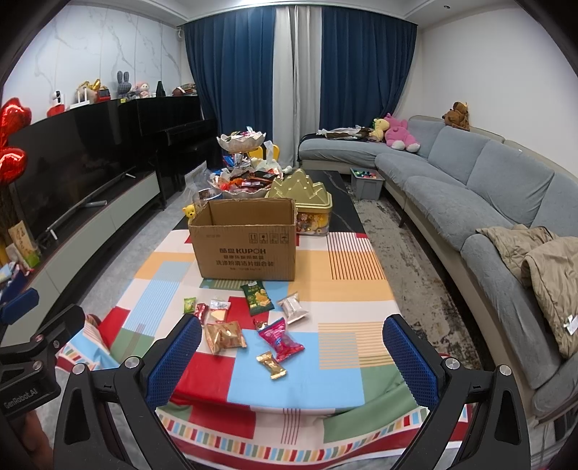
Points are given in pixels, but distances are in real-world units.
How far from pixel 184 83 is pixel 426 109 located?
3.234 m

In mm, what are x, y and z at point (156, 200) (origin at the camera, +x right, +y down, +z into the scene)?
(-1224, -439, 1714)

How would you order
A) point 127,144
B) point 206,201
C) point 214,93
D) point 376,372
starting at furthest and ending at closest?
1. point 214,93
2. point 127,144
3. point 206,201
4. point 376,372

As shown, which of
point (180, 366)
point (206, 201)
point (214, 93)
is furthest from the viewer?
point (214, 93)

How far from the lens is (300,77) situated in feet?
7.070

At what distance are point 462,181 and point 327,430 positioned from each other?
1878 millimetres

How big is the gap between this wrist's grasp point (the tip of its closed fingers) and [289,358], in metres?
0.286

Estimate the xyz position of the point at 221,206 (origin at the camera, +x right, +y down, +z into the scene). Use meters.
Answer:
(-0.189, -0.112, 0.568)

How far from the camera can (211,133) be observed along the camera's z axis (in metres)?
2.410

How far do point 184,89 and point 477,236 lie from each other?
124.29 inches

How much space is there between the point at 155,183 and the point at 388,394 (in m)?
2.093

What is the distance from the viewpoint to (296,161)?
8.938 feet

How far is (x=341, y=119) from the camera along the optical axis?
244.4 centimetres

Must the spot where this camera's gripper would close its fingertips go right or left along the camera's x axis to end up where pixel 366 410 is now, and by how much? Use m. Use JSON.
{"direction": "right", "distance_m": 0.115}

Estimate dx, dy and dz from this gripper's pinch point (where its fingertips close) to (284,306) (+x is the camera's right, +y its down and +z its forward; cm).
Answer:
(-1.8, 8.1, 31.5)

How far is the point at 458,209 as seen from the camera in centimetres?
85.4

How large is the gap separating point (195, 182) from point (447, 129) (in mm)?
2208

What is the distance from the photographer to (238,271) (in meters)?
0.510

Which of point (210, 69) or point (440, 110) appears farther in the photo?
point (210, 69)

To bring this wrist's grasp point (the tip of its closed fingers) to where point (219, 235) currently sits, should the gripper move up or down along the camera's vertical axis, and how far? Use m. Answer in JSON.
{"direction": "up", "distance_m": 0.066}

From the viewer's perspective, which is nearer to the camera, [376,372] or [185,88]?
[376,372]

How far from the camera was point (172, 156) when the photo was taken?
1830mm

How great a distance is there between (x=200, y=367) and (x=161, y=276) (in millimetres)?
311

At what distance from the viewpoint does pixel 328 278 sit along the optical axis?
21.20 inches

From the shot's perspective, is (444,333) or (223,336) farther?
(444,333)

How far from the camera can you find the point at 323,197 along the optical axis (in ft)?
2.089

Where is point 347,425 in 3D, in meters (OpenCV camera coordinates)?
(0.087, 0.279, 0.263)
